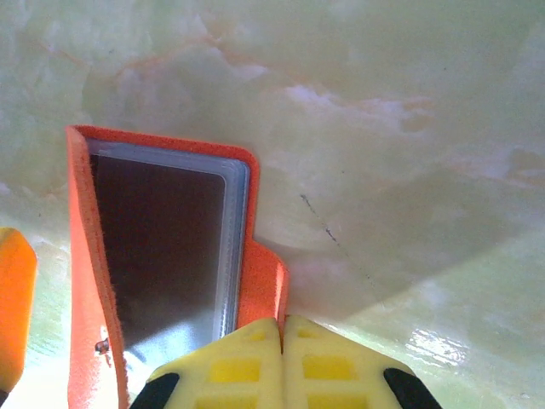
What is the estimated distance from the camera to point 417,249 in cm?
9.7

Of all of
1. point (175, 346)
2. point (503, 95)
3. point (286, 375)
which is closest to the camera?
point (286, 375)

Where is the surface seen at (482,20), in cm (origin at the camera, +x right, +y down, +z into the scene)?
(5.2, -4.6, 8.2)

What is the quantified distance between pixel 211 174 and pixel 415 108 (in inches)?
2.60

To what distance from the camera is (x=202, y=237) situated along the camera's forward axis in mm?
118

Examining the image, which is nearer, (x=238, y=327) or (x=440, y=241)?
(x=440, y=241)

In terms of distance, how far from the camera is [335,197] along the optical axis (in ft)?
0.335

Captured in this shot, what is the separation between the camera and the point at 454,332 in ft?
0.319

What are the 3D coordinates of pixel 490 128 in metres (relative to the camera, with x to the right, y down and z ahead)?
(0.056, -0.020, 0.085)

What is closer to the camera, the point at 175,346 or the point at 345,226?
the point at 345,226

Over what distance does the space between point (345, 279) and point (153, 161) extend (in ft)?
0.256

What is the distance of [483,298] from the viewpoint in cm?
9.3

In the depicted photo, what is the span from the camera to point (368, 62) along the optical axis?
92mm

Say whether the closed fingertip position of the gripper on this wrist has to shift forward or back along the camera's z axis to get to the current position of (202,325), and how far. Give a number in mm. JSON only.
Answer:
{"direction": "forward", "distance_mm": 31}

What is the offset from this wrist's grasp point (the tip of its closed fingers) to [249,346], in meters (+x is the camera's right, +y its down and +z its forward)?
(-0.007, -0.005, -0.018)

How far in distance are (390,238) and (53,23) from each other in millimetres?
147

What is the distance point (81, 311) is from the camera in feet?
0.449

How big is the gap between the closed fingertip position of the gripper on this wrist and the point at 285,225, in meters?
0.034

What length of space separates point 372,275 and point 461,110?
0.174 ft

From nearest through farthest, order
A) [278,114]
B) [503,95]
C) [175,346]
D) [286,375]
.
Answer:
[286,375], [503,95], [278,114], [175,346]

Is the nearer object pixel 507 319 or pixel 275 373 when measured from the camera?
pixel 275 373

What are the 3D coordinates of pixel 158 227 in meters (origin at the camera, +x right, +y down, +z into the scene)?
(-0.043, 0.008, 0.123)

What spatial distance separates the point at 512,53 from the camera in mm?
81

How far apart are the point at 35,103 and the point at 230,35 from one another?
0.093 metres

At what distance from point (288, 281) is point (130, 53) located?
0.098 m

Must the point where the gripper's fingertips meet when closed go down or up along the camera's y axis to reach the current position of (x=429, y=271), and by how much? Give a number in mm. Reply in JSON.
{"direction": "up", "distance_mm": 17}

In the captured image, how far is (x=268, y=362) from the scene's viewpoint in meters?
0.068
